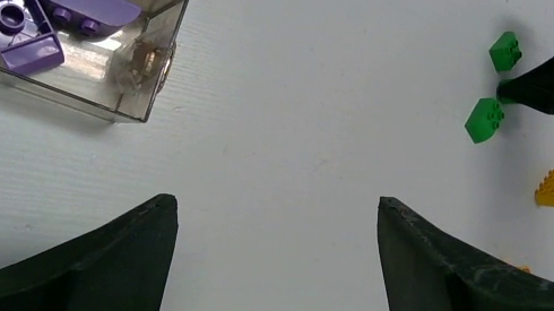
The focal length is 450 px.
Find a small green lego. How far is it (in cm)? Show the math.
Pixel: (486, 117)
Edges: (473, 141), (496, 99)
Span in pixels = √((496 - 473)² + (141 - 99)²) = 48 px
Physical span ≈ 5.6 cm
Distance from the camera = focal length × physical span / span in pixels = 450 × 5.6 / 48 = 52.5 cm
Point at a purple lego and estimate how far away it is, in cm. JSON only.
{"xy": [7, 13], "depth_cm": 24.6}
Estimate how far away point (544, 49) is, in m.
0.641
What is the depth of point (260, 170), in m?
0.370
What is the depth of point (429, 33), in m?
0.487
